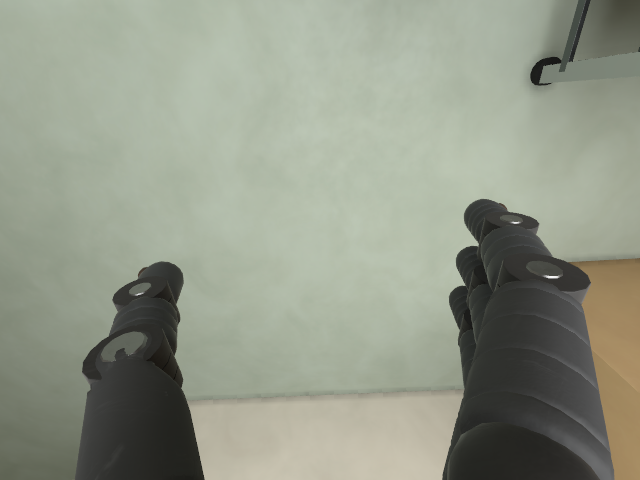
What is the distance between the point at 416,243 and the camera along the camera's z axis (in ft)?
4.504

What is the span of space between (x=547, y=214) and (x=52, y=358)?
9.555ft

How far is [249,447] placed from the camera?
1.640 meters

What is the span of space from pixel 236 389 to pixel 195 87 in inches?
70.58

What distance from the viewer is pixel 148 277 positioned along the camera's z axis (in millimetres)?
119

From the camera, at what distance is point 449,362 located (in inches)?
69.17

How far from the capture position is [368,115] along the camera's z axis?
111.1 cm

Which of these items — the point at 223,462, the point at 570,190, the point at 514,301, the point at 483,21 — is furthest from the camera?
the point at 223,462

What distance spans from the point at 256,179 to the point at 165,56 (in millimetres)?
540

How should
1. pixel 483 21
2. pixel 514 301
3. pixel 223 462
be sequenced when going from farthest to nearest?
pixel 223 462, pixel 483 21, pixel 514 301

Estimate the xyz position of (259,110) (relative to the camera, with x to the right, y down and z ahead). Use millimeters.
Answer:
(-240, -515, 1103)

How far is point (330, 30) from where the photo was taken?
3.237 ft

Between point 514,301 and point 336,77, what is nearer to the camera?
point 514,301

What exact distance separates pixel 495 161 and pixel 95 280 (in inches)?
80.41

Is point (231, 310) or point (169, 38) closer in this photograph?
point (169, 38)

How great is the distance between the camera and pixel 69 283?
4.864ft

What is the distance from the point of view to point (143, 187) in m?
1.245

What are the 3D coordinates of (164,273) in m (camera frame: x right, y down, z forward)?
(-0.070, 0.015, 0.124)

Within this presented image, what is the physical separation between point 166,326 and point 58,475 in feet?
12.337

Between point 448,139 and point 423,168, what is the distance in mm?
146

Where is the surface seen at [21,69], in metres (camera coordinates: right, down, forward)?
(-1.119, -0.639, 1.041)

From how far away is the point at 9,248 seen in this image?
1.387m

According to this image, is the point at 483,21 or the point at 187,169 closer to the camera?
the point at 483,21
